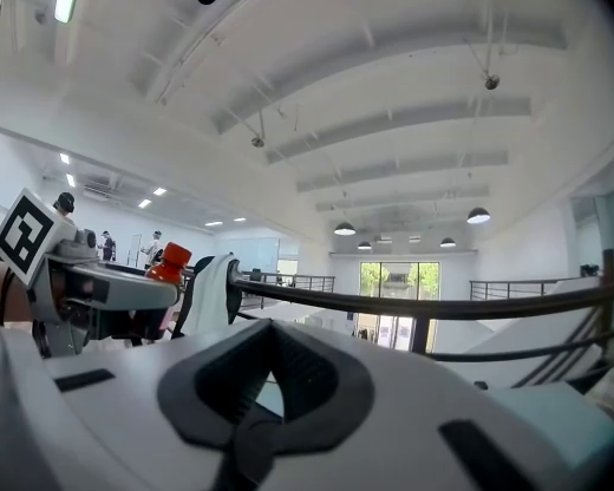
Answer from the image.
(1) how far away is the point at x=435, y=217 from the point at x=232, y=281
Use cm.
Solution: 686
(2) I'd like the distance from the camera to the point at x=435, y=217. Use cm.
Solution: 561
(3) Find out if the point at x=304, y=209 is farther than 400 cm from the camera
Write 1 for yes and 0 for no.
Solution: 1
